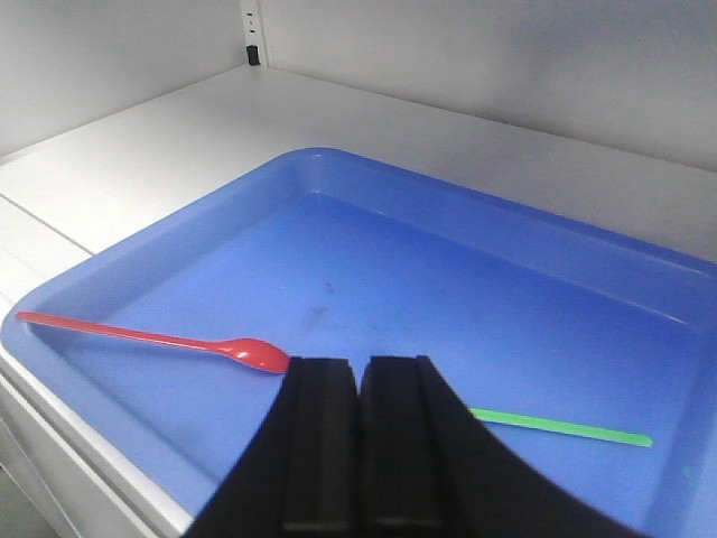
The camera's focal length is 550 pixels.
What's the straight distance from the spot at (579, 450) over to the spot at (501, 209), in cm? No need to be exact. Close to 16 centimeters.
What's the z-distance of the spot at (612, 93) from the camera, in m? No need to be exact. It's 0.48 meters away.
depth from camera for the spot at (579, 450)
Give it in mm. Depth: 244 millimeters.
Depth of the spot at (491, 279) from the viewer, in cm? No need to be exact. 34 centimeters from the camera.
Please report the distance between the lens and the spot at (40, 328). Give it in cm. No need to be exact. Maybe 29 centimeters.
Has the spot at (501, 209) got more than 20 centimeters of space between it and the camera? yes
